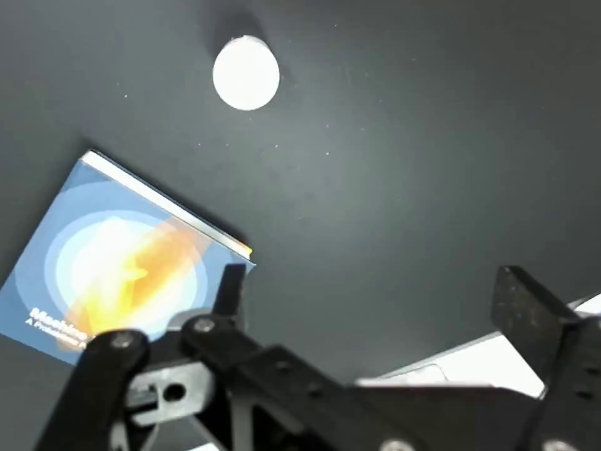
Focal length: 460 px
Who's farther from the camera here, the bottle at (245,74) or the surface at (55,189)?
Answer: The surface at (55,189).
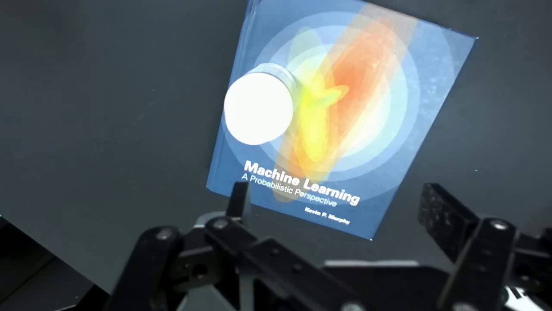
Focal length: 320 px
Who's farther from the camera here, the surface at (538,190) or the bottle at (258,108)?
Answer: The surface at (538,190).
